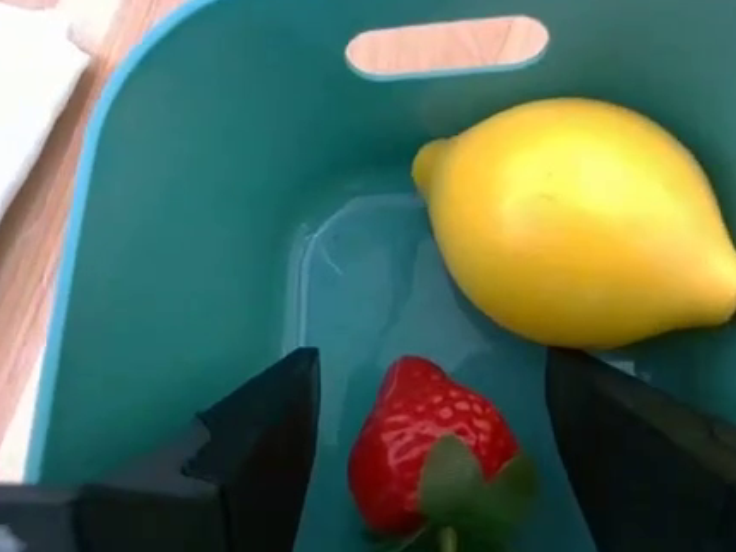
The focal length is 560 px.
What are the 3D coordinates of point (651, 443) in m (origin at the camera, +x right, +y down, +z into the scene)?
(0.036, 0.021, 0.070)

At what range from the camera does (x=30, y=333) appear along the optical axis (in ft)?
0.489

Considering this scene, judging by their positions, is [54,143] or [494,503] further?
[54,143]

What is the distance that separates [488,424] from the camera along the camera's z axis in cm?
9.6

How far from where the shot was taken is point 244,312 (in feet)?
0.397

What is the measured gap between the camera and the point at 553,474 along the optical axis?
0.366 feet

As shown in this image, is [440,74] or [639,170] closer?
[639,170]

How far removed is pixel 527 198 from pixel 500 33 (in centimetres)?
7.2

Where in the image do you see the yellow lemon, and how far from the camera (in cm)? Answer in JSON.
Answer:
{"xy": [580, 220], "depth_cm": 8.5}

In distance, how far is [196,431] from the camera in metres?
0.069

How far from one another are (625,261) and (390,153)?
0.200 feet

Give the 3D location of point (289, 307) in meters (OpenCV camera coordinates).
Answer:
(-0.018, 0.007, 0.130)

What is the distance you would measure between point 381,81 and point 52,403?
79 mm

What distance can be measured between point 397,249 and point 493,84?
42mm

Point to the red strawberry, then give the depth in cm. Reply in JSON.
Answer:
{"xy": [417, 443], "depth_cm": 9.3}

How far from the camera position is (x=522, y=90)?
0.343 feet

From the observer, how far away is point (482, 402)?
0.100m

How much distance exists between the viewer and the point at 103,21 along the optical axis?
170 millimetres

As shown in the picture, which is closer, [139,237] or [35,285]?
[139,237]
